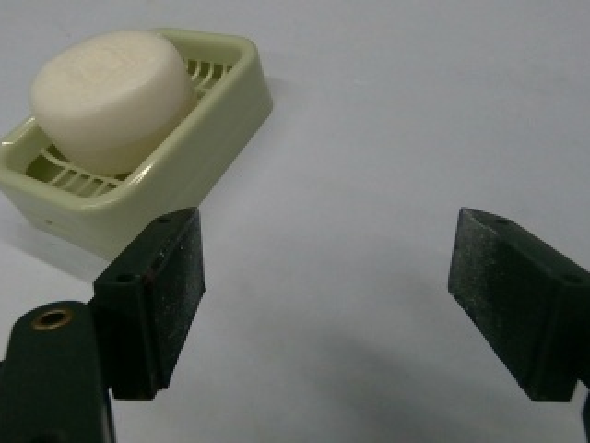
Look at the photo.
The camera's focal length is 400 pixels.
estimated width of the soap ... 2.5 in
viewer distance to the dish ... 6.3 in
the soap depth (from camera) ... 6.0 in
